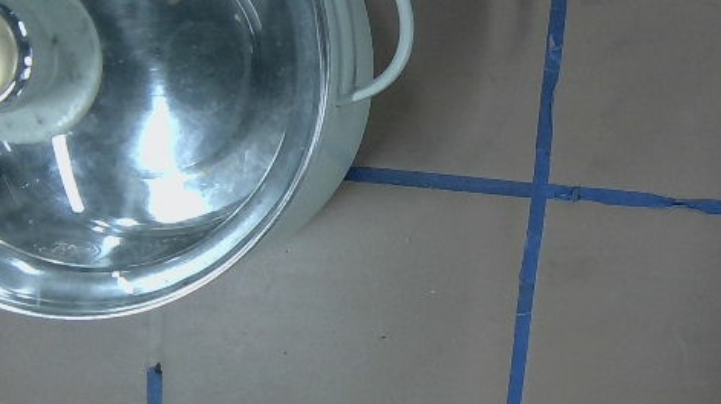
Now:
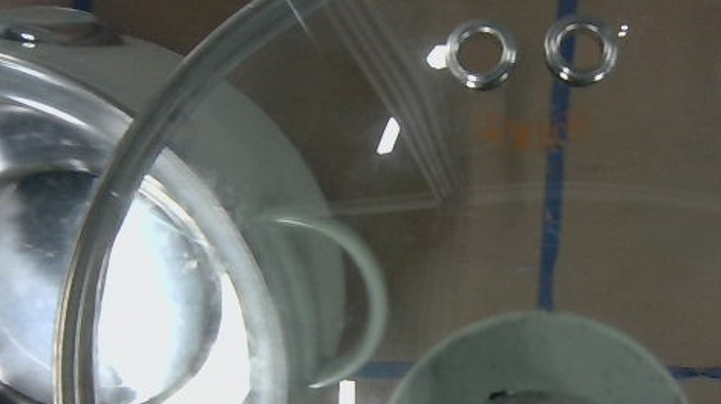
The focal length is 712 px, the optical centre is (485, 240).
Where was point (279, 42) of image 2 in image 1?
out of view
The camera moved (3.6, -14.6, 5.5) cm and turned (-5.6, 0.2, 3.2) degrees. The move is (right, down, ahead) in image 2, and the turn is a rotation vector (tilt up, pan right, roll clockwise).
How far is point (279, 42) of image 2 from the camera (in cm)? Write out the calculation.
Match in image 1: out of view, so can't triangulate
Estimated depth ≈ 19.1 cm
